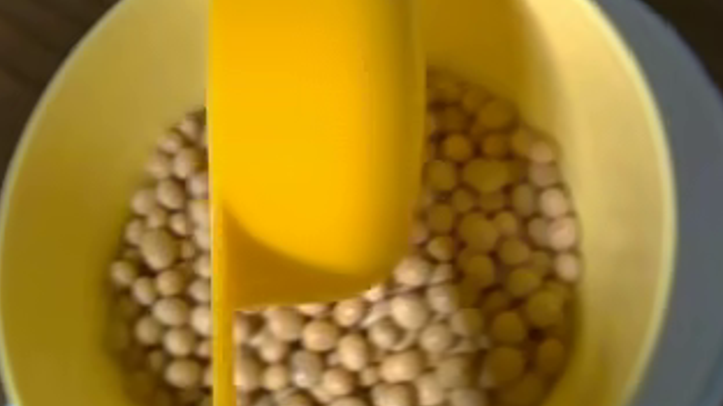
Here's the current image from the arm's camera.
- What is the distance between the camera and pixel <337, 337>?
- 6.0 in.
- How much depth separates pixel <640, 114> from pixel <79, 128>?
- 1.4 in.
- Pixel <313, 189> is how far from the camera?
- 4.2 in.
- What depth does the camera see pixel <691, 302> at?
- 5.9 in.
